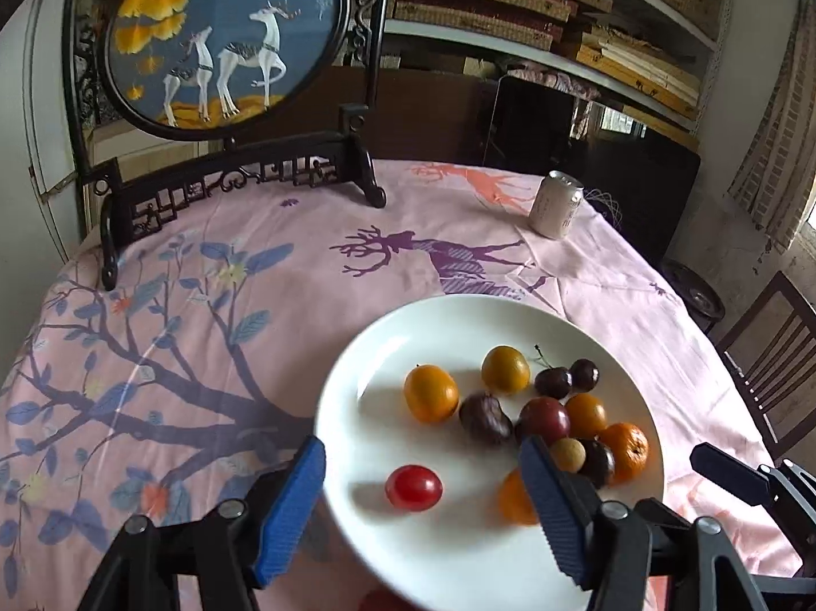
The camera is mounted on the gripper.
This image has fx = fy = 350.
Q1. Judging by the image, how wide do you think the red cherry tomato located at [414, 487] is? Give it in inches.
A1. approximately 1.3 inches

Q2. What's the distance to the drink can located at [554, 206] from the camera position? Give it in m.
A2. approximately 0.436 meters

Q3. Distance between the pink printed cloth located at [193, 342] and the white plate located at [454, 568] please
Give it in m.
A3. approximately 0.270 meters

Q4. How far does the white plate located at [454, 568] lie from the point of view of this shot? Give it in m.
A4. approximately 0.178 meters

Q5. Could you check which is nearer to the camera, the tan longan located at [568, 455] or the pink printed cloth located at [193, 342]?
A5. the tan longan

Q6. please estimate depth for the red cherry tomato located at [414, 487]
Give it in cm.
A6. approximately 18.4 centimeters

